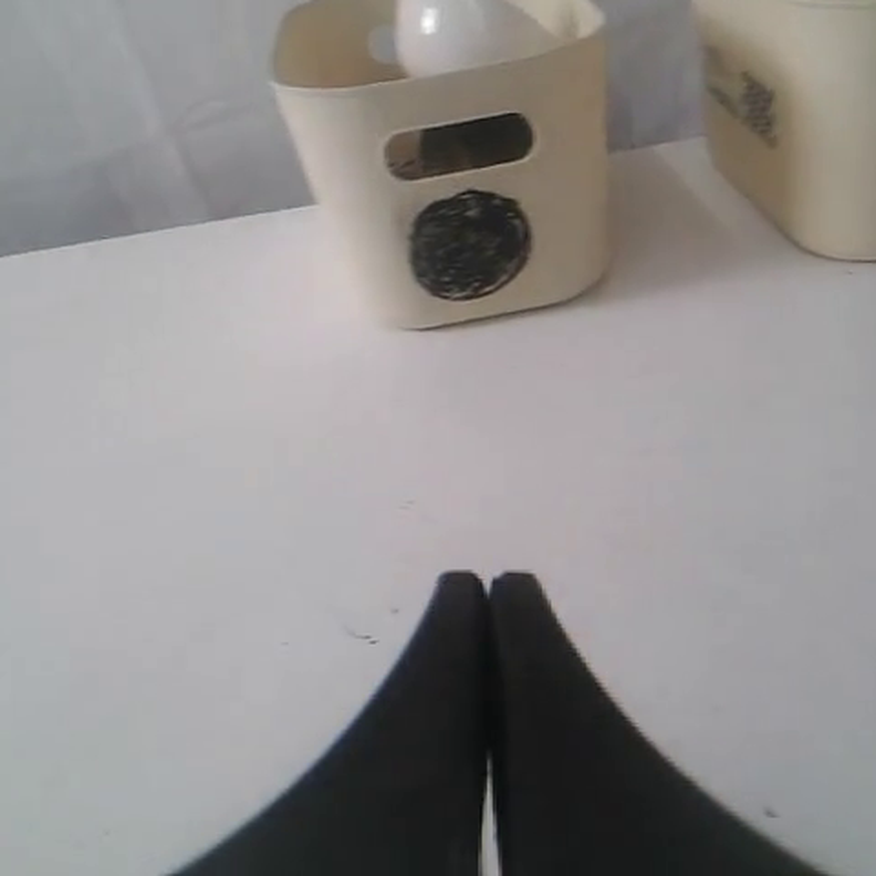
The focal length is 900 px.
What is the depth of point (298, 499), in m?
0.41
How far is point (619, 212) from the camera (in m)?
0.61
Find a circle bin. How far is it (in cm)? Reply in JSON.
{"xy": [460, 183], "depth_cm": 45.4}
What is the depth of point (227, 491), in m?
0.42
